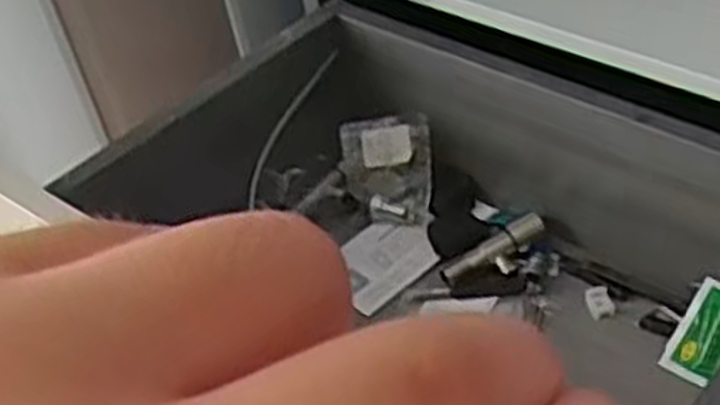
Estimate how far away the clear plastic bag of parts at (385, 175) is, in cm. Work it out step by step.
Edge pixels: (385, 116), (385, 221)
Physical span ≈ 8.4 cm
Apparent span = 221 - 116 = 105 px
Focal length ≈ 990 px
Depth = focal length × physical span / apparent span = 990 × 8.4 / 105 = 79.2 cm
